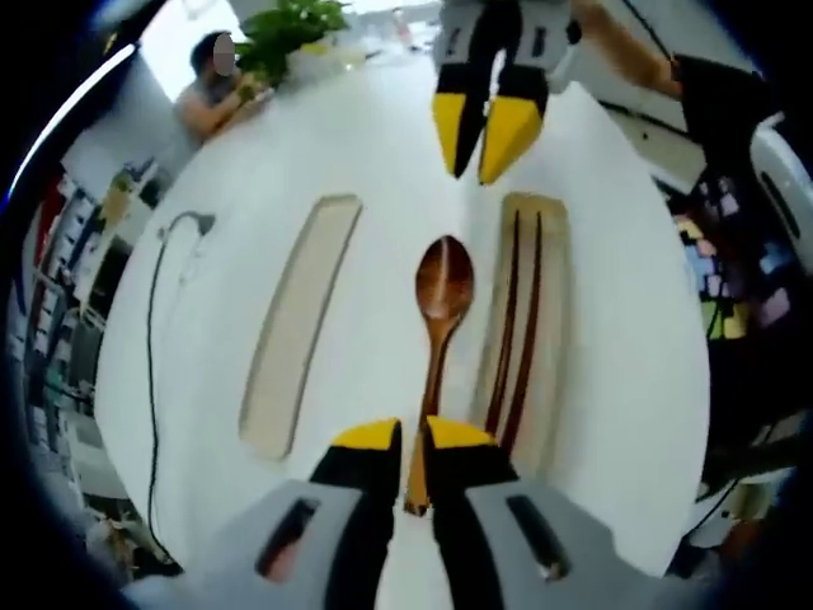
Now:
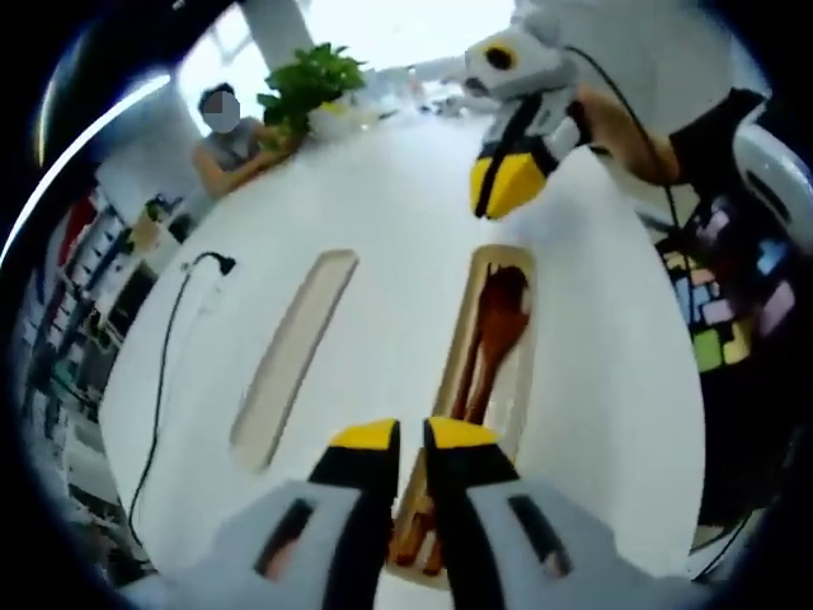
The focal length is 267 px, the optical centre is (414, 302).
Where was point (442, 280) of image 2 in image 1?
[466, 230]
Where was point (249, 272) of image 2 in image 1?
[232, 229]
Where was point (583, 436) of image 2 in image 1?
[616, 400]
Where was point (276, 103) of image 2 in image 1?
[251, 50]
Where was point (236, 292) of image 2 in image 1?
[220, 254]
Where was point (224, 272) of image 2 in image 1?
[203, 233]
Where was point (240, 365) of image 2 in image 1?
[237, 338]
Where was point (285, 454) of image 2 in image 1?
[306, 438]
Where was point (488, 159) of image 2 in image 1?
moved
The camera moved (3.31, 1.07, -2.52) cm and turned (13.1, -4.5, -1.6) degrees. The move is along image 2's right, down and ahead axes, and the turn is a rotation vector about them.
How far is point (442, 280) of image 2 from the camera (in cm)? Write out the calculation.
Same point in image 1: (466, 230)
Lens distortion: small
Without the rotation = (466, 230) rotated by (-13.1, 4.5, 1.6) degrees = (487, 294)
Parallax in x = 487 - 442 = 45 px
Pixels from centre = 487 - 414 = 73 px
Depth = (focal length * move right - pixels from centre * move ahead) / parallax = (267 * 3.31 - 73 * (-2.52)) / 45 = (883.77 - (-183.96)) / 45 = 1067.73 / 45 = 23.7 cm
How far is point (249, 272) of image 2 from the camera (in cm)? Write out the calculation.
Same point in image 1: (232, 229)
Lens distortion: too large to triangulate
Depth ≈ 34.6 cm
